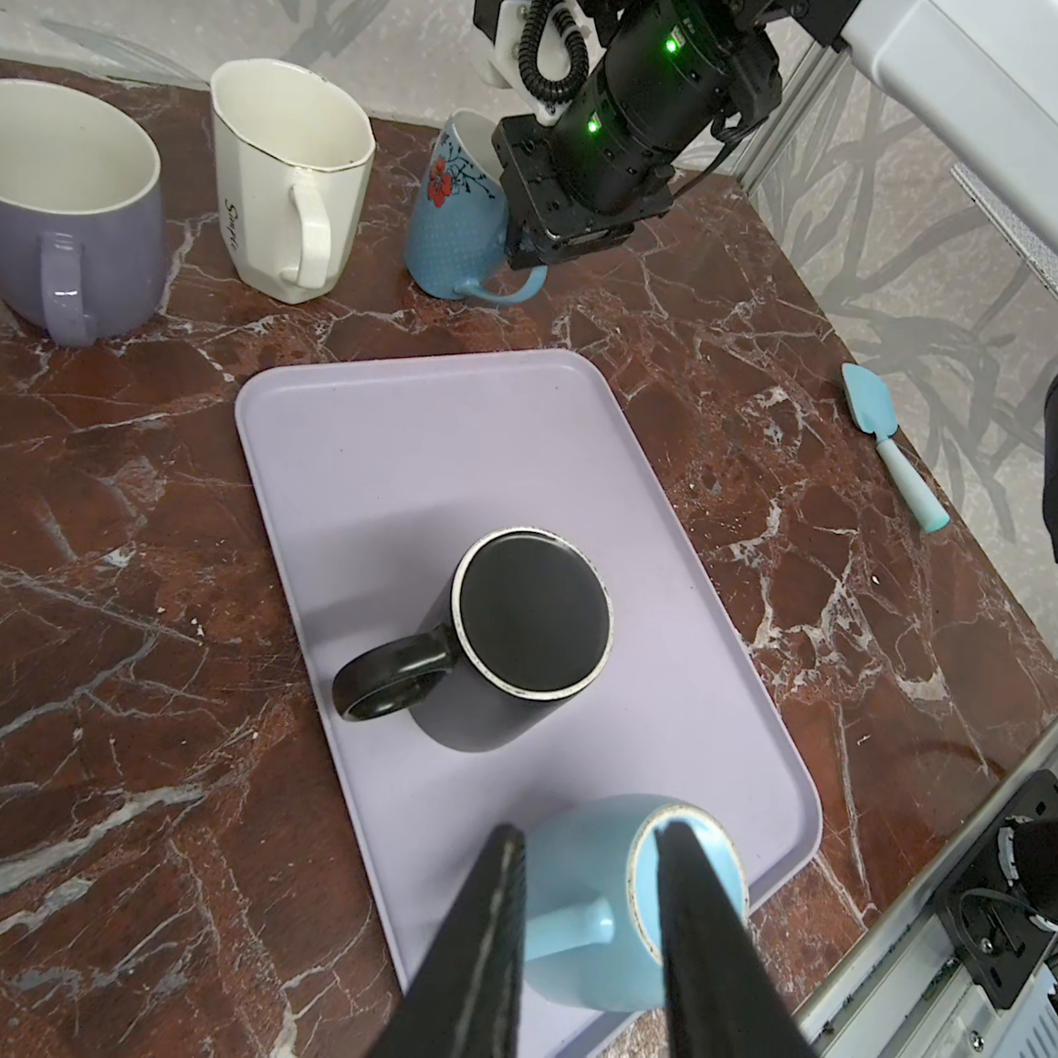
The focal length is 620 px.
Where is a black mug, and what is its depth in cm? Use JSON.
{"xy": [513, 644], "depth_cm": 27.1}
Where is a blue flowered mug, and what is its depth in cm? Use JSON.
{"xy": [458, 226], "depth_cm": 42.2}
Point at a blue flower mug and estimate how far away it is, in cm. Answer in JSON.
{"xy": [591, 937], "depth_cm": 23.1}
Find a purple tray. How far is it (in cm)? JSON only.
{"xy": [409, 455], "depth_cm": 40.3}
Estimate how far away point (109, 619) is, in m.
0.291
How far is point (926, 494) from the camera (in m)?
0.620
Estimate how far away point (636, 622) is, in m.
0.421
